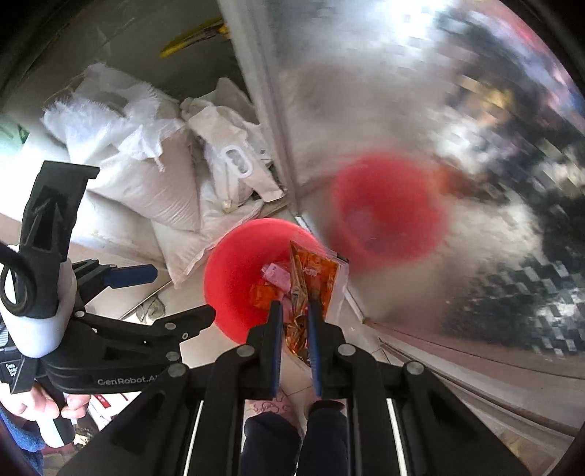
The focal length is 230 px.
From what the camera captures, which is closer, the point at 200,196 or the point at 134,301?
the point at 200,196

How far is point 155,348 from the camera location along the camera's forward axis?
95 millimetres

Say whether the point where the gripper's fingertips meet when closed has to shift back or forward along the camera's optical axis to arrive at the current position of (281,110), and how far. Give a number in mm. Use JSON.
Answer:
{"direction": "forward", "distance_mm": 86}

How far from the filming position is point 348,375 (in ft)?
0.222

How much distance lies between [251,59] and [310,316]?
22.9 cm

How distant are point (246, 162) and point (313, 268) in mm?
326

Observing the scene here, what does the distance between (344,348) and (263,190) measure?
42.8 centimetres

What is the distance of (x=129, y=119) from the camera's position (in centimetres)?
21.1

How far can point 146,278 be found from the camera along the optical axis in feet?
0.593

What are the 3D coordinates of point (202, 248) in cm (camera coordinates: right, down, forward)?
(-21.6, -0.1, 49.5)

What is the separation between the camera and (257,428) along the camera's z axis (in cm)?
38.7

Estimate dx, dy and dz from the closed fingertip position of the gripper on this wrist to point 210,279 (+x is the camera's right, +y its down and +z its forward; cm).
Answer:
(-14.9, 1.8, 24.6)

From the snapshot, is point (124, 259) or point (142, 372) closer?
point (142, 372)

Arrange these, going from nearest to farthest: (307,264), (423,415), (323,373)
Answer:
(423,415), (323,373), (307,264)

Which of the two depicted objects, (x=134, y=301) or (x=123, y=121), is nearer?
(x=123, y=121)

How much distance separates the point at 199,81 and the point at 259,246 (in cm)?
34.5

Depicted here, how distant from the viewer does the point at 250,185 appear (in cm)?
44.7

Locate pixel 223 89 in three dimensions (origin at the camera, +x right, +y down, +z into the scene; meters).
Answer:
(-0.116, -0.263, 0.287)

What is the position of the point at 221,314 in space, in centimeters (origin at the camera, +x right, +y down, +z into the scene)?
(-13.0, 11.7, 37.3)

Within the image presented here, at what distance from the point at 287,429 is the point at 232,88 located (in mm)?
714

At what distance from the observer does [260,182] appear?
0.437 meters

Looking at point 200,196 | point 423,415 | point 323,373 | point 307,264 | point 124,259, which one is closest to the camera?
point 423,415

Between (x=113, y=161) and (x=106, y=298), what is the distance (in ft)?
1.398

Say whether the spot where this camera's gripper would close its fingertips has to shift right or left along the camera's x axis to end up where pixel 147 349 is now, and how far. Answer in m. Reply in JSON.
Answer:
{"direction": "left", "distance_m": 0.079}

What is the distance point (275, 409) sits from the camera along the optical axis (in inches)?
19.07

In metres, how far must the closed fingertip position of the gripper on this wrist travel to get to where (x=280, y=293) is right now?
0.400

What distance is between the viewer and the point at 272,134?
0.264 m
